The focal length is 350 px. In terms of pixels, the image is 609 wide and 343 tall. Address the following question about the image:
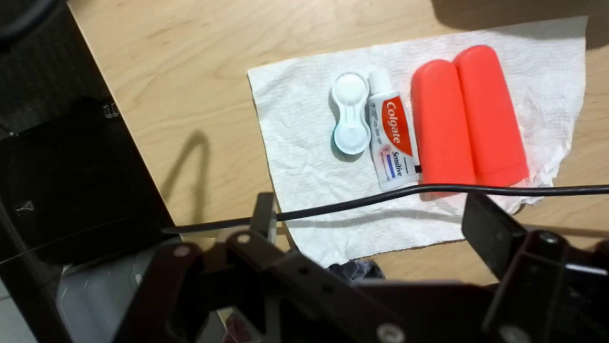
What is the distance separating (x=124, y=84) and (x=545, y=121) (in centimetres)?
34.9

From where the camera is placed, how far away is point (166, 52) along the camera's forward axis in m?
0.278

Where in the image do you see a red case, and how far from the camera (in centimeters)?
(471, 118), 28.1 centimeters

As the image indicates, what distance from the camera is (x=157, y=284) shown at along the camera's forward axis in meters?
0.095

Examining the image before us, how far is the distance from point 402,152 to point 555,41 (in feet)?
0.518

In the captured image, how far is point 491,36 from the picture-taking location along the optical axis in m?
0.291

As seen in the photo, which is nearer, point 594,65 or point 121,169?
point 594,65

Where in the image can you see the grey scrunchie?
(358, 270)

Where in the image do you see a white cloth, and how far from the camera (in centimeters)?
(309, 191), 29.6 centimeters

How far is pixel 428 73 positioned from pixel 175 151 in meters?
0.214

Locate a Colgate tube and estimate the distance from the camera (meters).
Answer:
[392, 138], 0.286 meters

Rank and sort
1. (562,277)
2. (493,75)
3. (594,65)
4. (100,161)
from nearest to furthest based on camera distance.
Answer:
(562,277) → (493,75) → (594,65) → (100,161)

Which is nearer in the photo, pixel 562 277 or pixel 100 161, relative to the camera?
pixel 562 277

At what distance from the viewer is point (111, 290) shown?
0.868 meters

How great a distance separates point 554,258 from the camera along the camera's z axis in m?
0.103

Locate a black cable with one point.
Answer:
(352, 205)

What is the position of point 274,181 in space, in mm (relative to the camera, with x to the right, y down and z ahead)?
(-27, 8, 292)

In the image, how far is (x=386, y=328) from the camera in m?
0.071

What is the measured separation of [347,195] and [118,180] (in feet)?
2.267

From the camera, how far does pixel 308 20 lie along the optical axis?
28.1 cm

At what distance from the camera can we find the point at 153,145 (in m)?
0.286

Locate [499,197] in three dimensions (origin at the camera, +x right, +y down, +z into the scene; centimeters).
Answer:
(16.4, 2.1, 29.7)
